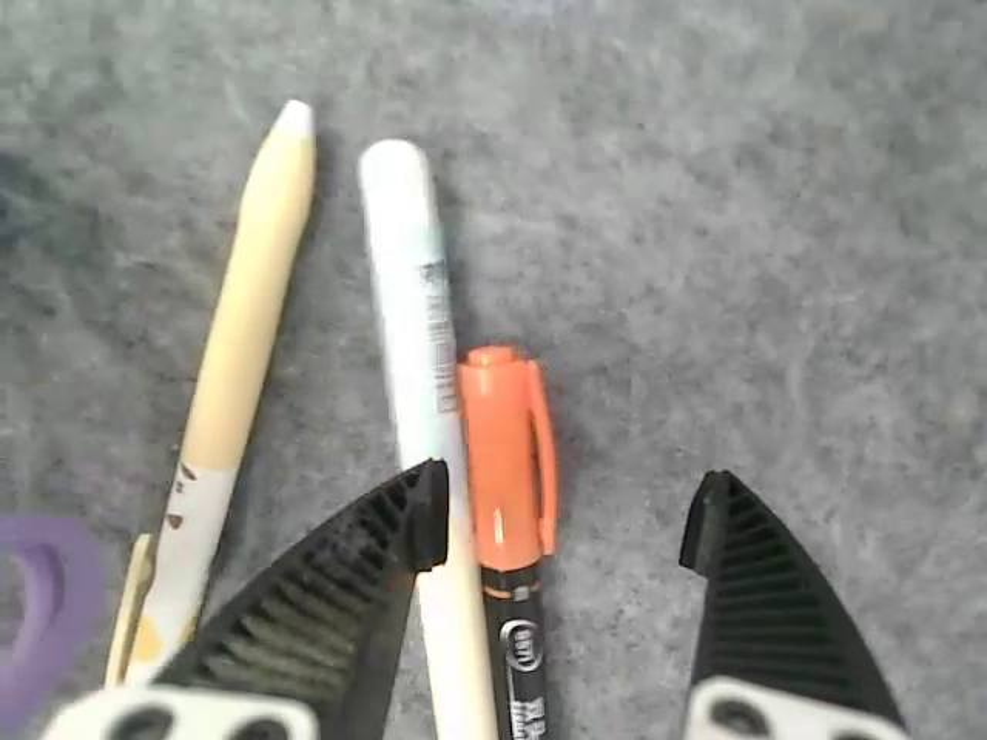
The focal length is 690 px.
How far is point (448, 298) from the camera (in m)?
0.132
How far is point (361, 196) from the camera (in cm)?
13.4
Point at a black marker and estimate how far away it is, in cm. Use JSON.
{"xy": [518, 672], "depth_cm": 13.5}
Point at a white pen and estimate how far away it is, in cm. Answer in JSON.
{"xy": [406, 293], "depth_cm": 12.8}
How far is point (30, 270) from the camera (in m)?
0.137
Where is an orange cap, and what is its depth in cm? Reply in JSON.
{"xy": [509, 446], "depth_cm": 12.8}
